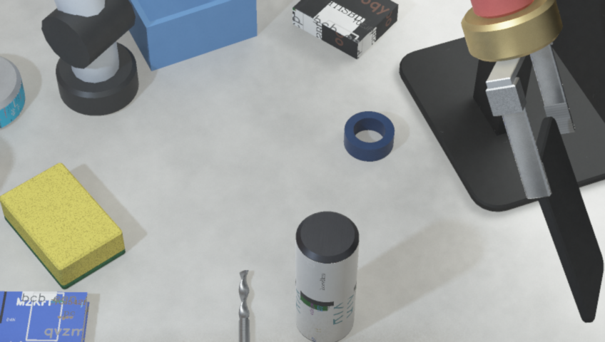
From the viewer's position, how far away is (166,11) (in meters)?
1.48

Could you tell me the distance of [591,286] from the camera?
42.72 inches

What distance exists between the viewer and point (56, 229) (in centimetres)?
125.3

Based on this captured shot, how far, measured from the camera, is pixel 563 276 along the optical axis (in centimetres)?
126.6

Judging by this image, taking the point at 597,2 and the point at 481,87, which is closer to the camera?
the point at 597,2

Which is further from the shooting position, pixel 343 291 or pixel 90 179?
pixel 90 179

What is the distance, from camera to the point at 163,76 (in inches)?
55.91

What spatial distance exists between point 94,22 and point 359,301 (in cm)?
36.6

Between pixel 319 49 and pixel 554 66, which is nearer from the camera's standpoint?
pixel 554 66

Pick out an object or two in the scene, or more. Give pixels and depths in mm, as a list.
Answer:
- phone (570, 222): 1054 mm

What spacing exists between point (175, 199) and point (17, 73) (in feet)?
0.70

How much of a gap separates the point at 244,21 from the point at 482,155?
0.955 feet

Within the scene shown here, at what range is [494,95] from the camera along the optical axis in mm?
960

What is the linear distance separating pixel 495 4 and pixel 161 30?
1.654 ft

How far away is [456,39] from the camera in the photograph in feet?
4.73

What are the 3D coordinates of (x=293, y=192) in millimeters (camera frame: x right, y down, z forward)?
(-9, 20, 1326)

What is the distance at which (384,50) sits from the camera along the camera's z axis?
1.45 metres

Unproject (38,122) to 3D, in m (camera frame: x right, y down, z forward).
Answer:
(-0.267, -0.049, 1.379)
